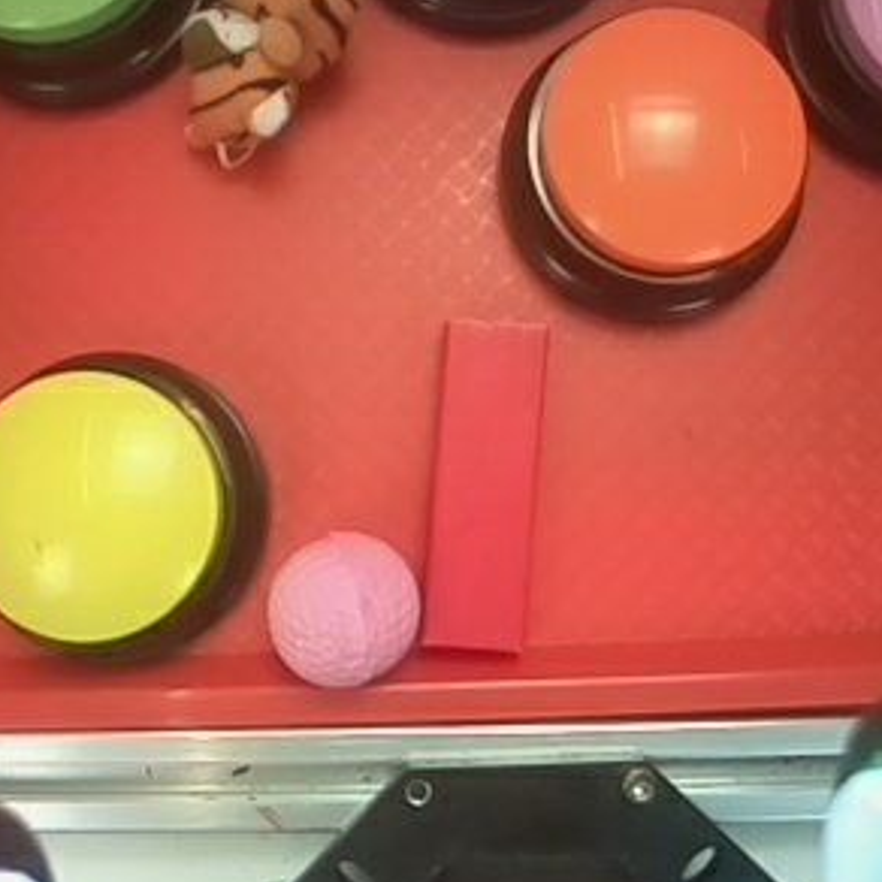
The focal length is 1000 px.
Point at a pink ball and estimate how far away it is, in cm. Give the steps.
Position in the image: (348, 587)
Edges: (344, 533), (344, 687)
Size in the image = 687 - 533 = 154 px
Actual size: about 3.9 cm
Distance from the camera = focal length * actual size / size in the image = 1000 * 3.9 / 154 = 25.3 cm
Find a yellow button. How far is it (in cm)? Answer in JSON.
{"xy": [86, 475], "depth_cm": 24.8}
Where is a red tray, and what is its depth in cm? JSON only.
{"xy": [856, 487], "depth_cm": 28.2}
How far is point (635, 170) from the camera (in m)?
0.253
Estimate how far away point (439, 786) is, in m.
0.266
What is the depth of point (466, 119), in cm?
28.5
